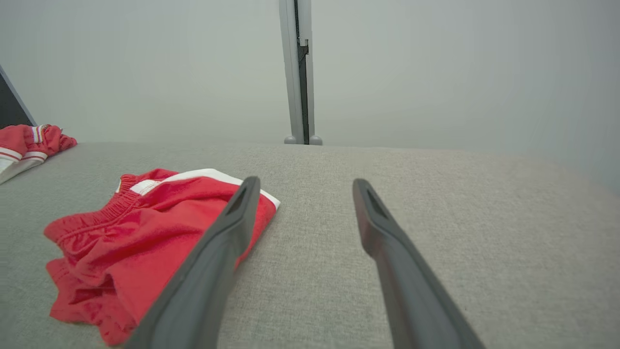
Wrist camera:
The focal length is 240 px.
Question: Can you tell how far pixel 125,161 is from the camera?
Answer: It's roughly 0.388 m from the lens.

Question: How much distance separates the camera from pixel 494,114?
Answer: 0.589 m, roughly.

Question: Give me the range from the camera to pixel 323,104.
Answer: 0.654 m, roughly.

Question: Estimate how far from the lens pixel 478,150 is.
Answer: Looks like 0.646 m.

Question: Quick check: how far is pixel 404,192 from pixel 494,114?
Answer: Close to 0.506 m.

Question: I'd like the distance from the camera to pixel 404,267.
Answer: Looks like 0.066 m.

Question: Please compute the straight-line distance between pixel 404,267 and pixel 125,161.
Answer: It comes to 0.465 m.

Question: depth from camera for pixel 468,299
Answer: About 0.172 m from the camera.

